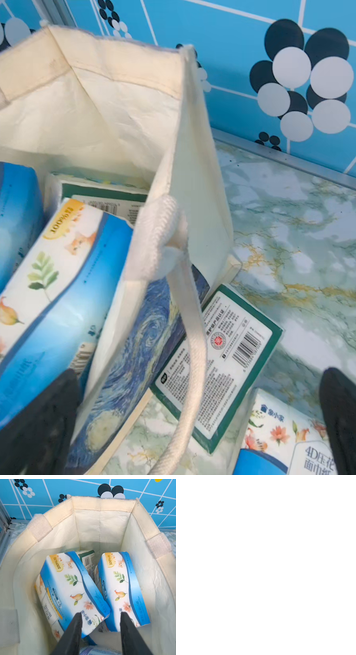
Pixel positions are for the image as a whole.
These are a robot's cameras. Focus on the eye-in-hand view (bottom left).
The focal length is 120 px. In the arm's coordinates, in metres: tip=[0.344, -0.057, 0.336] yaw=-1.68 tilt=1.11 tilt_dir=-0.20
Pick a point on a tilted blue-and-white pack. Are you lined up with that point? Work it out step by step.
Tilted blue-and-white pack: pixel (70, 587)
Spot straight below the gripper: (87, 629)
Error right in the picture ≈ -0.030 m
Error up in the picture ≈ 0.054 m
Picture right, in the arm's axes = (cos(yaw), sin(yaw)) = (cos(-1.68), sin(-1.68)) = (-0.109, -0.994)
Picture up, in the arm's axes = (-sin(yaw), cos(yaw)) = (0.994, -0.109)
Move = error right × picture right + error up × picture up = -0.030 × (-0.109, -0.994) + 0.054 × (0.994, -0.109) = (0.057, 0.024) m
New position = tip + move = (0.344, -0.057) + (0.057, 0.024) = (0.401, -0.033) m
Distance to move = √(0.057² + 0.024²) = 0.062 m
Lined up (within 0.02 m)? 0.062 ≥ 0.02, so no
